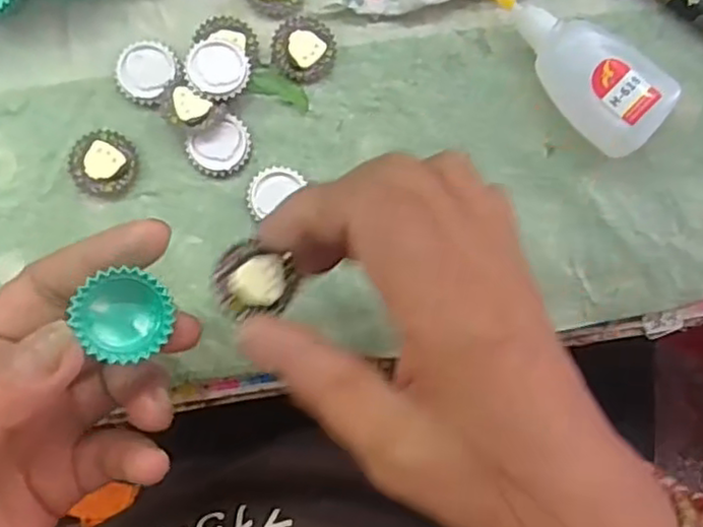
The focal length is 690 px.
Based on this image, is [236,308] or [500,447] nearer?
[500,447]

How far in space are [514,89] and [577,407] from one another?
0.16 m

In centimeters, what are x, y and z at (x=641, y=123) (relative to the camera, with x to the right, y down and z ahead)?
(12.9, -6.2, 29.6)

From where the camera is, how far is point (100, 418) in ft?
0.91

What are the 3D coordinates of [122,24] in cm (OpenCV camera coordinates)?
(-10.2, -10.6, 30.9)

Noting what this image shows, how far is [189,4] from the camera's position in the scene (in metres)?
0.31

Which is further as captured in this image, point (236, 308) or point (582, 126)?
point (582, 126)

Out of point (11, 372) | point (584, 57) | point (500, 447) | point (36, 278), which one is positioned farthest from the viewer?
point (584, 57)

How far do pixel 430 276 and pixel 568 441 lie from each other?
2.75 inches

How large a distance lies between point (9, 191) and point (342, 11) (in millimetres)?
167

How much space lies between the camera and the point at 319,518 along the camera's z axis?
29.6cm

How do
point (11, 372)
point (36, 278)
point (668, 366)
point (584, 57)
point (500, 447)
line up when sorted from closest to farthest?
point (500, 447) → point (11, 372) → point (36, 278) → point (584, 57) → point (668, 366)

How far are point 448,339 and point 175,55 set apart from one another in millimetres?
193

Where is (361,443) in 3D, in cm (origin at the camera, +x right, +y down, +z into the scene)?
(0.3, 5.4, 20.8)

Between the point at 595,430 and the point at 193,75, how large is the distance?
215 millimetres

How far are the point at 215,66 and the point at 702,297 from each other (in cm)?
25.2

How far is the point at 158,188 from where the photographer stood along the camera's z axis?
1.015 ft

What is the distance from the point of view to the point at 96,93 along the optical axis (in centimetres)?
30.9

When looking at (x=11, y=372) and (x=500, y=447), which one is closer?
(x=500, y=447)

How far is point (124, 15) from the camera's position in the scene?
12.20 inches

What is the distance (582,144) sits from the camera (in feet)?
1.04

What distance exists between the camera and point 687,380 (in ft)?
3.56

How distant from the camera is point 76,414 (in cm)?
27.5
